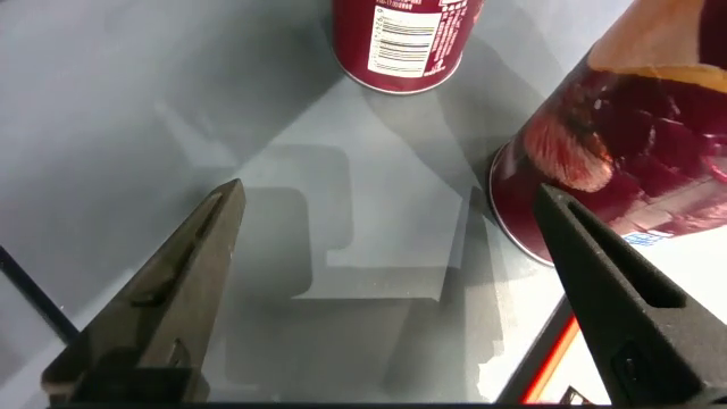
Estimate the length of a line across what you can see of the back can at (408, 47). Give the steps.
Physical span: about 6.0 cm
Opposite edges: (333, 47), (464, 47)
Span in the image = 464 - 333 = 131 px
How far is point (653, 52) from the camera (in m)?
0.08
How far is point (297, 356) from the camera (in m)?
0.14
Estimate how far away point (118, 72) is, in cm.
18.2
